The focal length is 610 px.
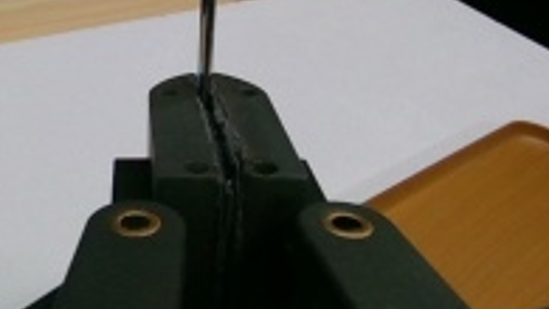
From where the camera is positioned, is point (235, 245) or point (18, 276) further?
point (18, 276)

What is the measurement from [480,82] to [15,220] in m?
0.451

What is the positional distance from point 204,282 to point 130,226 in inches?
0.59

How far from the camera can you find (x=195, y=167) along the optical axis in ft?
0.282

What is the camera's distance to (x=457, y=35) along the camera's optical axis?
67.8 cm

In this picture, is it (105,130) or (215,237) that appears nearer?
(215,237)

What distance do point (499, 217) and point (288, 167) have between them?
0.383 metres

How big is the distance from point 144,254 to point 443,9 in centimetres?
71.1

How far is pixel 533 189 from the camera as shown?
0.482 metres

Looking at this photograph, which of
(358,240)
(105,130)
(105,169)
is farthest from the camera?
(105,130)

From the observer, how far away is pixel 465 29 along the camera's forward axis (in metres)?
0.699

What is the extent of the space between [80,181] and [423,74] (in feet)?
1.167

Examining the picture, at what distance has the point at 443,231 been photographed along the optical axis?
1.344ft

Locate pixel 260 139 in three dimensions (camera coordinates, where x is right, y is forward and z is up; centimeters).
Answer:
(-0.2, 9.4, 0.2)

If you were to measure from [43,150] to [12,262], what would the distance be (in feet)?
0.275

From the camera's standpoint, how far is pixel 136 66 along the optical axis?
1.464 feet

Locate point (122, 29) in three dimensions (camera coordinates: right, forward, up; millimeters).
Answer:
(-123, 480, 101)

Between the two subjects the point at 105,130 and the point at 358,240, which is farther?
the point at 105,130

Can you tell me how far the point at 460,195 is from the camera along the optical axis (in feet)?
1.465

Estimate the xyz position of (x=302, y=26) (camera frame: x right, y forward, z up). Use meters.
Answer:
(0.025, 0.585, 0.121)

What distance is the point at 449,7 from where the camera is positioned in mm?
736

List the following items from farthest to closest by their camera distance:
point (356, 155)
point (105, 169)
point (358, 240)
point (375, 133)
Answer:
point (375, 133), point (356, 155), point (105, 169), point (358, 240)

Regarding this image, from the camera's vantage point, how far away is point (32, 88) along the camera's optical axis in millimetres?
385
